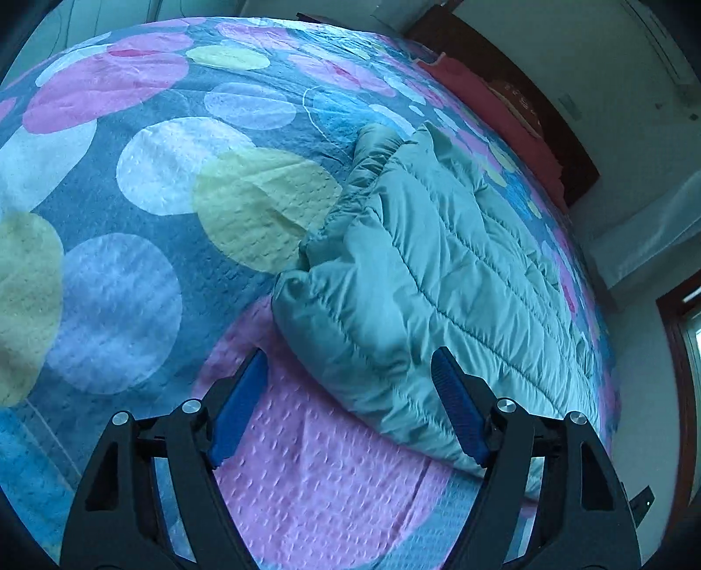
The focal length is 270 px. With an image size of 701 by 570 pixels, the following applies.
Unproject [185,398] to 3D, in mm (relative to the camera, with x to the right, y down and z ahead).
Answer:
(-68, 47, 88)

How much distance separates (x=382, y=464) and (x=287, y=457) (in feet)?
0.177

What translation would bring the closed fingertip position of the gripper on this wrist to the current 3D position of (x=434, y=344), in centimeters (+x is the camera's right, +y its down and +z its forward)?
(4.5, -0.2, 0.6)

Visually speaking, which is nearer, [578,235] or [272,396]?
[272,396]

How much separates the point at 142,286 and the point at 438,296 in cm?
15.5

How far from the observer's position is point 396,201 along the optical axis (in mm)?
154

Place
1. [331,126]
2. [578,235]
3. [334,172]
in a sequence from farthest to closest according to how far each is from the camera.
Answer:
1. [578,235]
2. [331,126]
3. [334,172]

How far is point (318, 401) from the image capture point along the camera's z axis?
0.119 meters

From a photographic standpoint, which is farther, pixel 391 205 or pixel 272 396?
pixel 391 205

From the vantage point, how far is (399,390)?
0.114m

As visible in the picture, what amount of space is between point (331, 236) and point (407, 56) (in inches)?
46.12

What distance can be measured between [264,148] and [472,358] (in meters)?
0.192

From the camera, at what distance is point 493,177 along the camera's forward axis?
45.1 cm

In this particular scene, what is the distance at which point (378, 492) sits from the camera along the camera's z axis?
0.371 feet

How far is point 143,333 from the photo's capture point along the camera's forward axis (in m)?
0.088

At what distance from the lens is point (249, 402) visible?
0.291 ft

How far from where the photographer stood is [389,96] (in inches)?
14.51

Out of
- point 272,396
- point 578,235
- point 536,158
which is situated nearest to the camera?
point 272,396

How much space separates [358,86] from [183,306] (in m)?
0.385

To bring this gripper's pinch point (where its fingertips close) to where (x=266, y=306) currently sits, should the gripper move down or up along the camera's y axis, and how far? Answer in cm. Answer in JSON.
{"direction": "up", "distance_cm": 2.4}

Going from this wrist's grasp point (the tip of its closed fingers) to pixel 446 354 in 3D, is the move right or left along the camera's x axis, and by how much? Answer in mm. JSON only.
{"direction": "right", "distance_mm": 40}

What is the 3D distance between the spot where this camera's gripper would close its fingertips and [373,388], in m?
0.024

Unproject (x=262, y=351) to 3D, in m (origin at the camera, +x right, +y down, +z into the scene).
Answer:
(-0.037, 0.028, 0.105)

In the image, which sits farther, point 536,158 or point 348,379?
point 536,158

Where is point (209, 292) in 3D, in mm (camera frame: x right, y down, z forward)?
(-65, 4, 111)

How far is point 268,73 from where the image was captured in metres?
0.213

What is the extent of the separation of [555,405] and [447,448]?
0.140 metres
